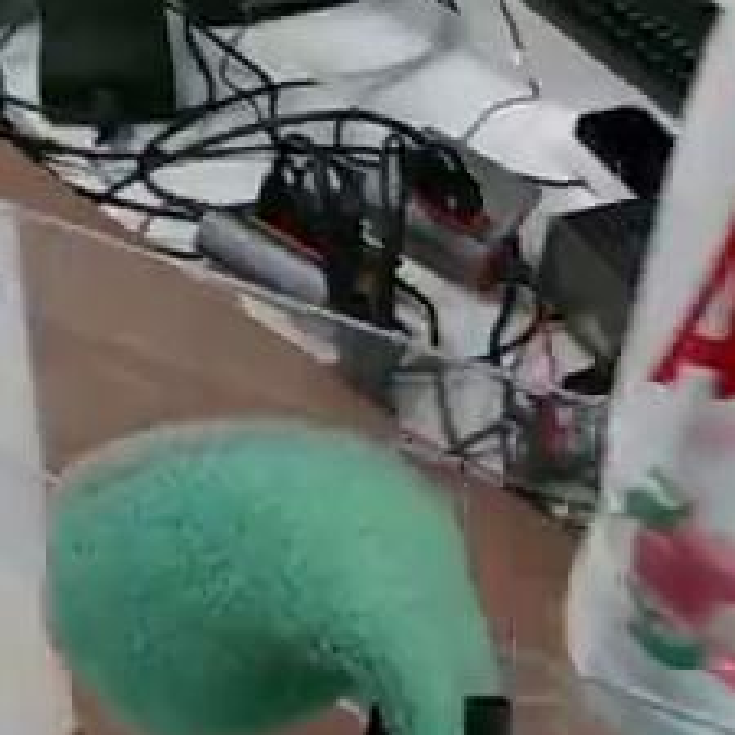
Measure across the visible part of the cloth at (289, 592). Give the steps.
Physical span ≈ 5.3 cm
Edge pixels: (45, 551), (487, 626)
Span in the image = √((487 - 45)² + (626 - 551)²) = 448 px
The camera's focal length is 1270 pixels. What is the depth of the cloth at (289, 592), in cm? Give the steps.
Depth = focal length × physical span / span in the image = 1270 × 5.3 / 448 = 15.0 cm
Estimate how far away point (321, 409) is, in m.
0.315
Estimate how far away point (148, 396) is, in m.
0.332
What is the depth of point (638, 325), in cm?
21.1
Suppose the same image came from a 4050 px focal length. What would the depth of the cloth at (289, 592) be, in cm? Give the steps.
Depth = focal length × physical span / span in the image = 4050 × 5.3 / 448 = 47.9 cm
